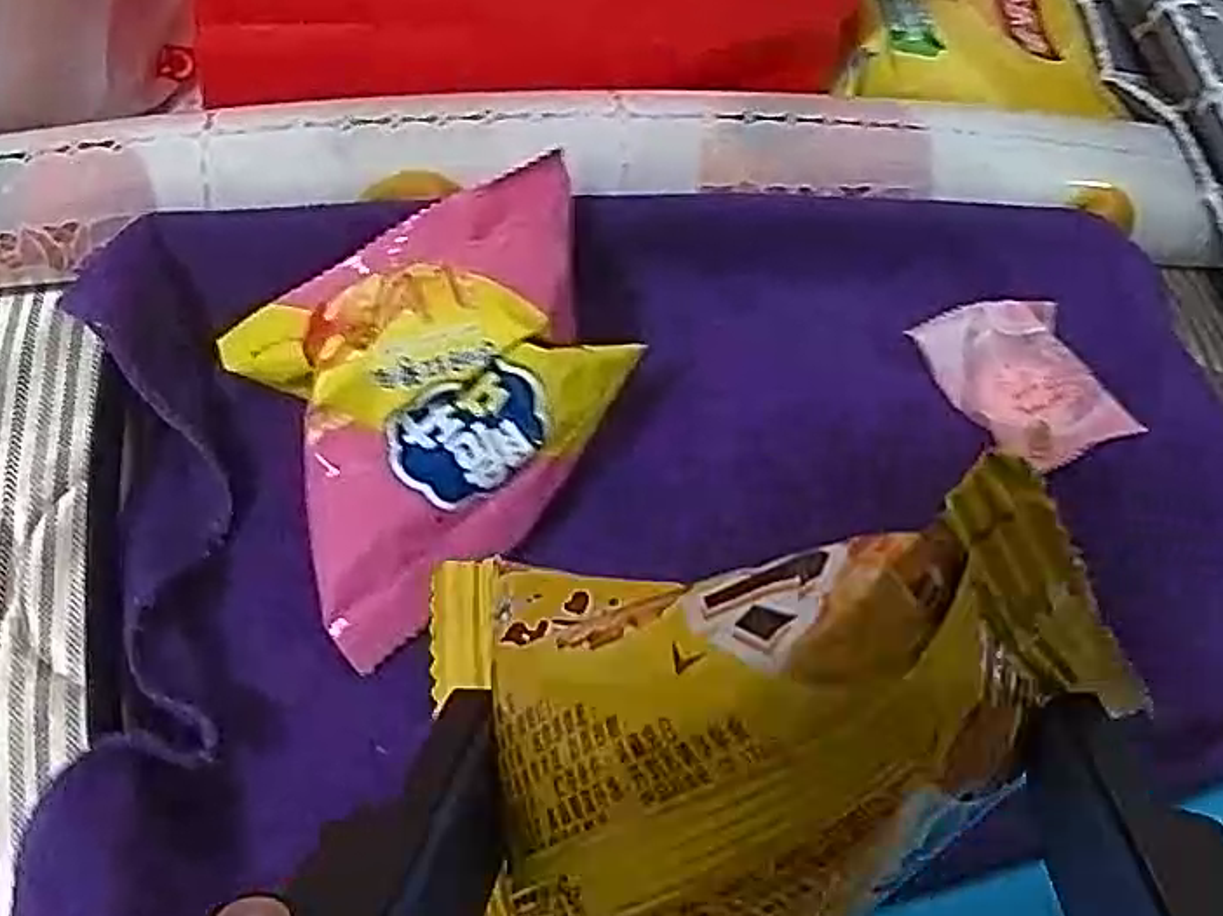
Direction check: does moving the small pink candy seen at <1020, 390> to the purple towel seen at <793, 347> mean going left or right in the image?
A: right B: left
B: left
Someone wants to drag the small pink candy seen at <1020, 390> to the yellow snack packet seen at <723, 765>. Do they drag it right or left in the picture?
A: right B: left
B: left
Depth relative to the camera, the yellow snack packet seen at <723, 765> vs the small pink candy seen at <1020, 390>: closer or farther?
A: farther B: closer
B: closer
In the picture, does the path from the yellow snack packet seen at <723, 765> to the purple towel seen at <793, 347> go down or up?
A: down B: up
B: up
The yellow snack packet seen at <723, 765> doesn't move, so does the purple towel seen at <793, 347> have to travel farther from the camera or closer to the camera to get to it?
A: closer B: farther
A: closer
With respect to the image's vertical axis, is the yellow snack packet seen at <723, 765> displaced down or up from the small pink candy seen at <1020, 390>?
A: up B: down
B: down
